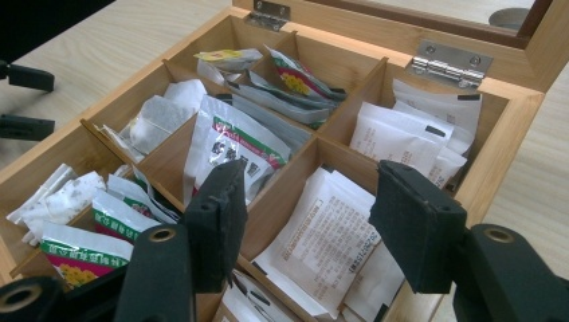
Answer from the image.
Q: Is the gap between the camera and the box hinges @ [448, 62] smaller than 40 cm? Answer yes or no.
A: Yes
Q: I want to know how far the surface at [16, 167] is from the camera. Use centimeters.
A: 17.5 cm
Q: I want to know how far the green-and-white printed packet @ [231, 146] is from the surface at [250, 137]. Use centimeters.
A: 1.5 cm
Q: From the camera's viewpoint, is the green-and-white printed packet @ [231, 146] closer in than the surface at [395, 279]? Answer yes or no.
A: No
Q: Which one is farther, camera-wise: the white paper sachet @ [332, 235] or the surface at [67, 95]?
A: The surface at [67, 95]
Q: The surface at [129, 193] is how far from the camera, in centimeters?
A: 14.6 cm
